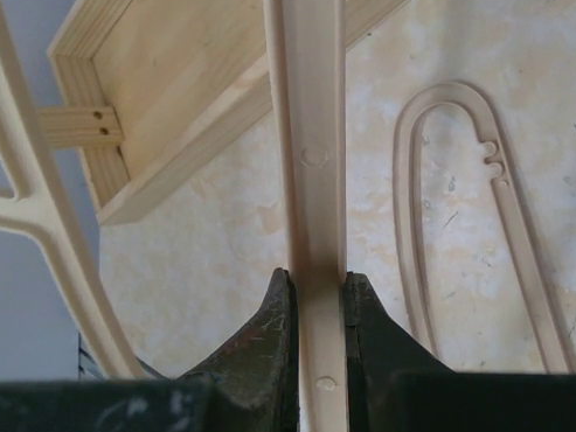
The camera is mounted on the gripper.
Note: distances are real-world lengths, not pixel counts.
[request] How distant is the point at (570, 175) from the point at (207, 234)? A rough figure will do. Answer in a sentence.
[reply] The distance from the point at (207, 234) to the point at (570, 175) is 37 cm.
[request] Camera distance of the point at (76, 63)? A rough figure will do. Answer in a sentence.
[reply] Measured from the camera, the point at (76, 63) is 66 cm away.
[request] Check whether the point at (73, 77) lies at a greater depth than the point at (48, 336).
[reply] no
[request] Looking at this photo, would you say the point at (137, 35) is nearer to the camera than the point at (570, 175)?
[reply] no
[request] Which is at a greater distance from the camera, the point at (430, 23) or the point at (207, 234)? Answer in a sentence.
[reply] Looking at the point at (430, 23) and the point at (207, 234), the one further back is the point at (207, 234).
